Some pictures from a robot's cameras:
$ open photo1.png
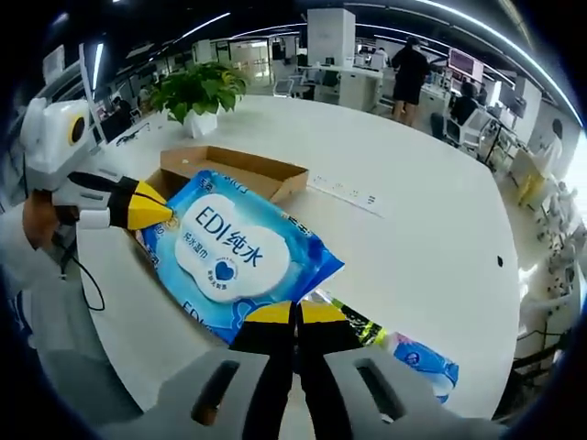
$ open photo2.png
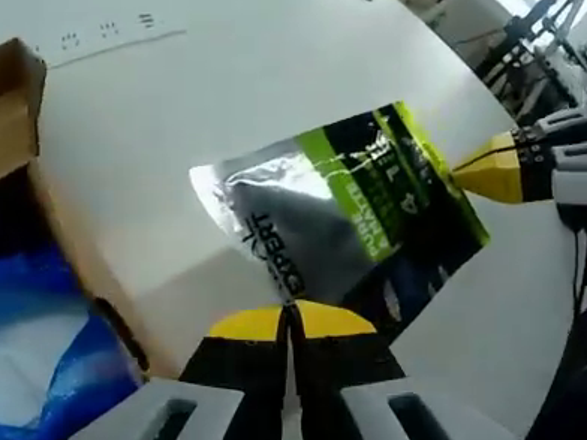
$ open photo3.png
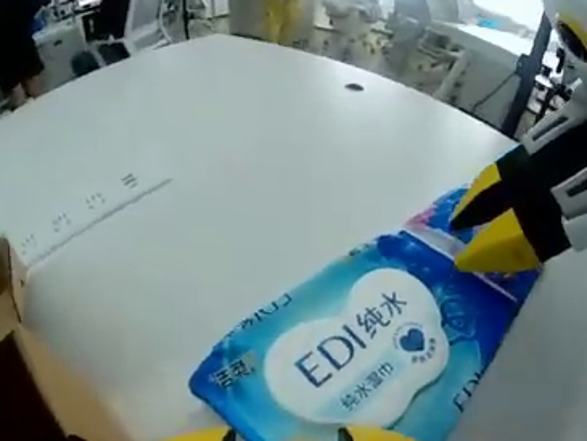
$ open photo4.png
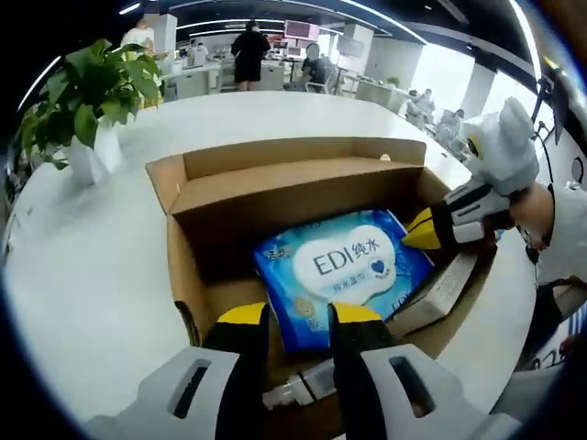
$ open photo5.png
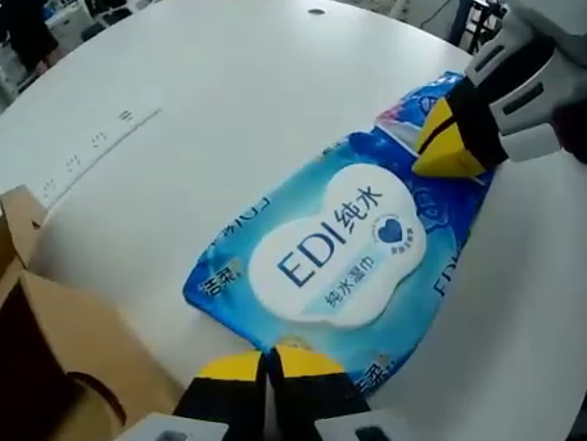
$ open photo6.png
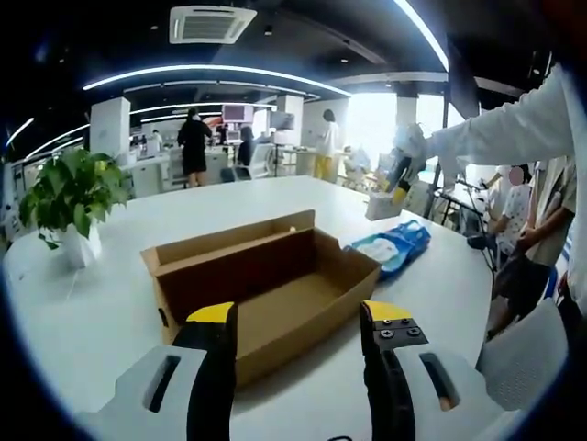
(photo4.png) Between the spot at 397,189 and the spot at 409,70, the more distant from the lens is the spot at 409,70.
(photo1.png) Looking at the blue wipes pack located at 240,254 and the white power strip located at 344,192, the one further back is the white power strip.
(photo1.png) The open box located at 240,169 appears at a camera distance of 44.0 cm.
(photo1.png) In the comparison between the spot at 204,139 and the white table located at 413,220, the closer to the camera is the white table located at 413,220.
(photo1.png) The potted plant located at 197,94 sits 48.1 cm from the camera.
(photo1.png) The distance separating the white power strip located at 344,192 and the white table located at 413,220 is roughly 15.9 cm.
